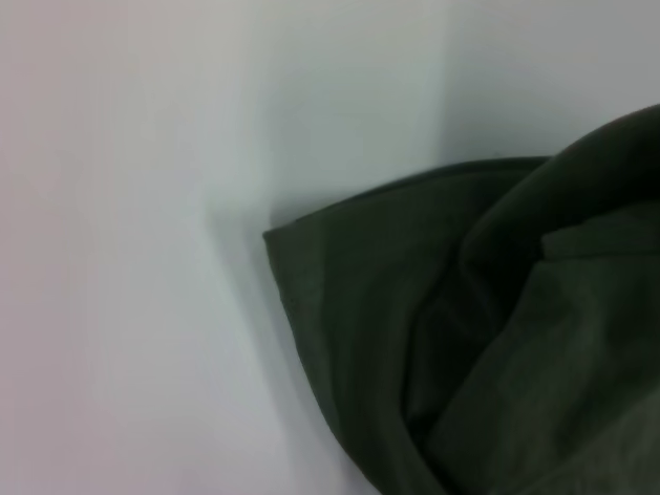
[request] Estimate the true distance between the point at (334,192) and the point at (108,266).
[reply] 7.0 cm.
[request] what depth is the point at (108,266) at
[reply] 17.0 cm.
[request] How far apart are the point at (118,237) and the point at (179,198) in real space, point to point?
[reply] 2.0 cm.
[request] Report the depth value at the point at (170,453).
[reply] 17.5 cm.
